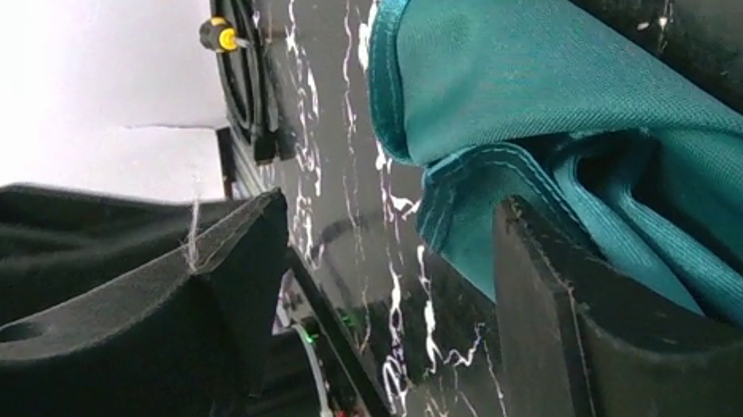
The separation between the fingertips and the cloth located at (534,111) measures 4.0 cm.
